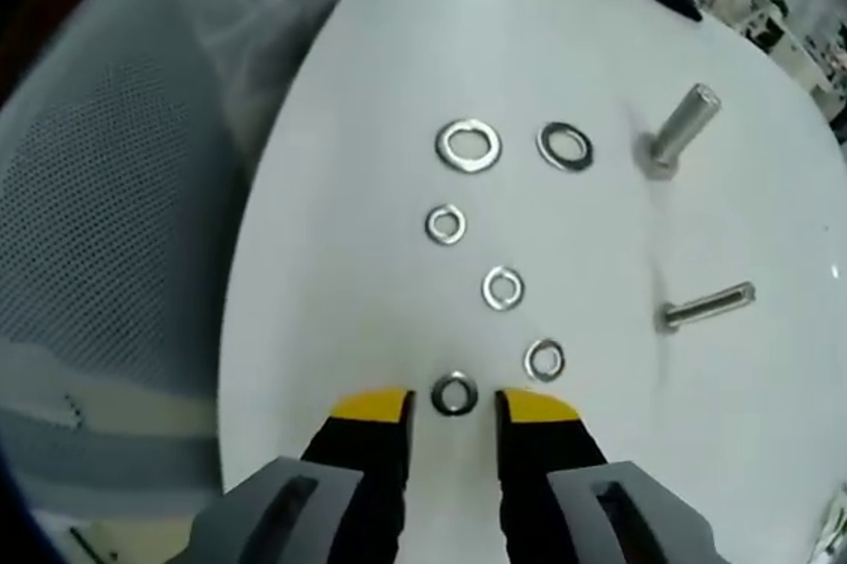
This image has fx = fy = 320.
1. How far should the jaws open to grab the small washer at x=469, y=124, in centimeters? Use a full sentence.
The width across the small washer at x=469, y=124 works out to 3.5cm.
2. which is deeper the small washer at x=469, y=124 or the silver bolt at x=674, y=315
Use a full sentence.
Out of the small washer at x=469, y=124 and the silver bolt at x=674, y=315, the one further from the camera is the small washer.
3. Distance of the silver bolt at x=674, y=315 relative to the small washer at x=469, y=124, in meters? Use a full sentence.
The straight-line distance between the small washer at x=469, y=124 and the silver bolt at x=674, y=315 is 0.151m.
